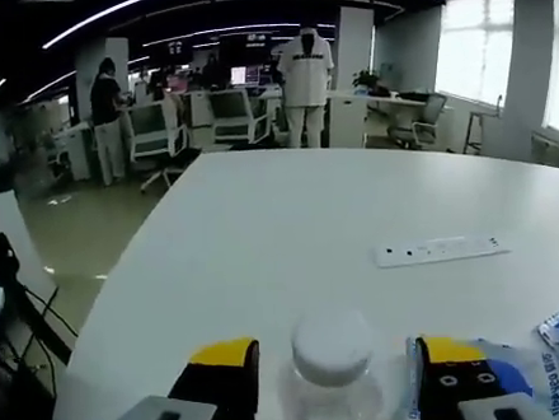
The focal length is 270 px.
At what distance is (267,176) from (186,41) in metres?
3.032

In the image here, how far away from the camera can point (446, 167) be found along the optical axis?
2.444 feet

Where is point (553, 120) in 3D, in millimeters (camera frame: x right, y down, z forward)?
(2615, -979, 1474)

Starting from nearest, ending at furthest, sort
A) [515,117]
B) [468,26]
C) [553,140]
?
[553,140] → [515,117] → [468,26]

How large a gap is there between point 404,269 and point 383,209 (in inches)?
7.35

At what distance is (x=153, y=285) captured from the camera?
0.369m

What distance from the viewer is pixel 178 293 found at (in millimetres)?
354

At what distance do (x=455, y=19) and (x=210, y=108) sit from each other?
3918 mm

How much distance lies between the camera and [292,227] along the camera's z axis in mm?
484

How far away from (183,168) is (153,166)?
381 millimetres

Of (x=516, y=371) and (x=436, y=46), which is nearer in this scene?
(x=516, y=371)

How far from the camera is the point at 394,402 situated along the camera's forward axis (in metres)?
0.193

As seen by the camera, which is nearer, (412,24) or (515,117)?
(515,117)

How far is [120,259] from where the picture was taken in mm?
427

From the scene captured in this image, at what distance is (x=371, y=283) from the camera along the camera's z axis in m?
0.346

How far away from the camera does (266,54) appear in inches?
108.99

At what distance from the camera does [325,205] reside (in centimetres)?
54.8

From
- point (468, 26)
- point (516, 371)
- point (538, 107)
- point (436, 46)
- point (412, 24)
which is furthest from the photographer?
point (412, 24)

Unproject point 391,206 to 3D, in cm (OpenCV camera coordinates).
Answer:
(23.5, -0.8, 52.9)

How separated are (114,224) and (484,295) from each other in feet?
8.474

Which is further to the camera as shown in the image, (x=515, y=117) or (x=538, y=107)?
(x=515, y=117)

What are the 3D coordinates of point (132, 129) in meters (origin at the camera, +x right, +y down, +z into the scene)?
(-1.504, -0.793, 2.308)

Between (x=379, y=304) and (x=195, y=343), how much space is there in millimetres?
236
